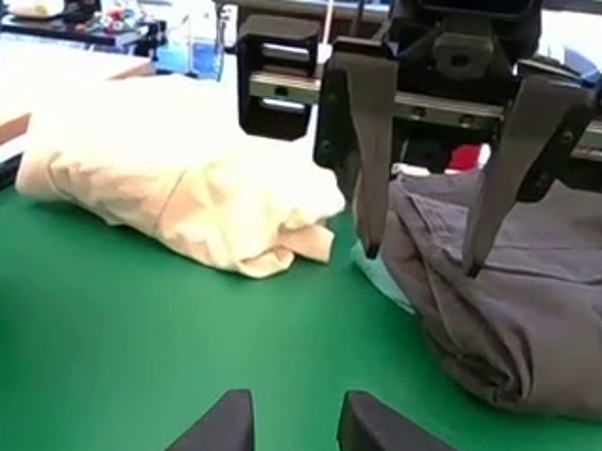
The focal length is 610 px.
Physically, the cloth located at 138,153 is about 29.7 centimeters in length.
